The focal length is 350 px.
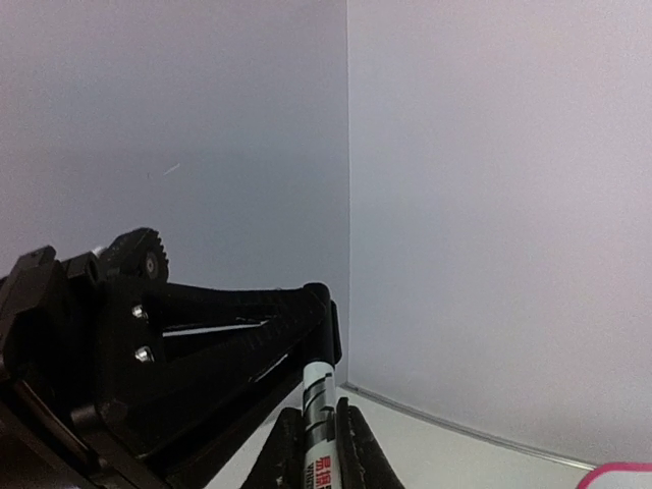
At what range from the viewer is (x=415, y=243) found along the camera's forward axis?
625mm

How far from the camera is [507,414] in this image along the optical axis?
19.92 inches

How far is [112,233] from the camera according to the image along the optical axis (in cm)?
40.3

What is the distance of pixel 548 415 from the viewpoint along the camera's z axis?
0.45m

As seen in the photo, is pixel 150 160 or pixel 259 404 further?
pixel 150 160

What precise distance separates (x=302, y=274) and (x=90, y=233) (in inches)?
15.18

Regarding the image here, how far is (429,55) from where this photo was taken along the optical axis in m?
0.55

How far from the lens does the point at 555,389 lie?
1.455ft

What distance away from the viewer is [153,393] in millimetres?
76

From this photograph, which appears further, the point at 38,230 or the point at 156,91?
the point at 156,91

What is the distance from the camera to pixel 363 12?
63.7 centimetres

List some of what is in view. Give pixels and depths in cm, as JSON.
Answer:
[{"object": "marker", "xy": [319, 392], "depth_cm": 9.5}]

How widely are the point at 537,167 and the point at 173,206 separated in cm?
53.7

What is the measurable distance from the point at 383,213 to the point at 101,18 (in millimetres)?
581

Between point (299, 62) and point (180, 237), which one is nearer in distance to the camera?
point (180, 237)

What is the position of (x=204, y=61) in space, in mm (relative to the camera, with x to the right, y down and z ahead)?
(-170, -275, 457)

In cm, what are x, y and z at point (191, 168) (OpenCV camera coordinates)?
(-18.2, -11.1, 47.3)
